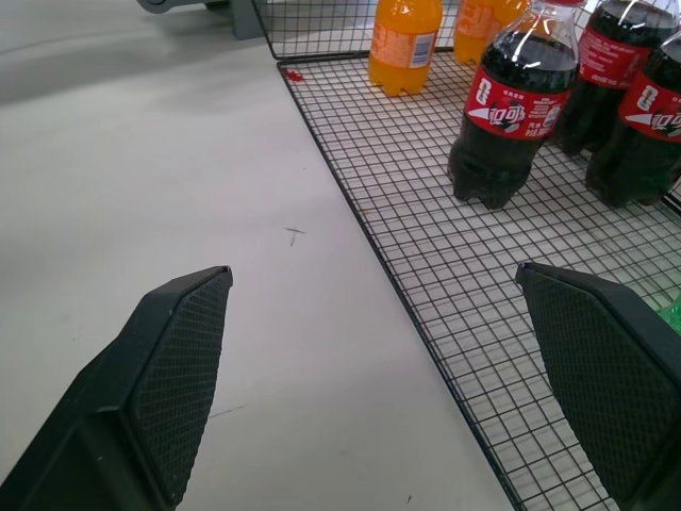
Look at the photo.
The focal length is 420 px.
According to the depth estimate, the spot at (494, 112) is twenty-seven centimetres from the camera.
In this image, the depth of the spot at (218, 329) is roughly nine centimetres.
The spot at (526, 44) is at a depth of twenty-five centimetres.
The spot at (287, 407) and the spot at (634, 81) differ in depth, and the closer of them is the spot at (287, 407).
